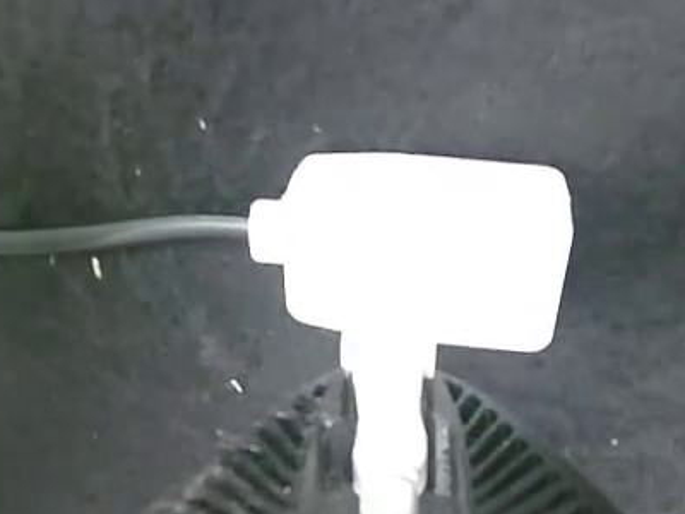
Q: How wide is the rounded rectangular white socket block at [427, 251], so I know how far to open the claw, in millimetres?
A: 30 millimetres
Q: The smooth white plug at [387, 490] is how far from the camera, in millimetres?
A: 118 millimetres
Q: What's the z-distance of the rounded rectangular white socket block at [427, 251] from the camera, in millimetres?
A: 125 millimetres
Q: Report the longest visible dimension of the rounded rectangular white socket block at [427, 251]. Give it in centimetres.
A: 5.3 centimetres
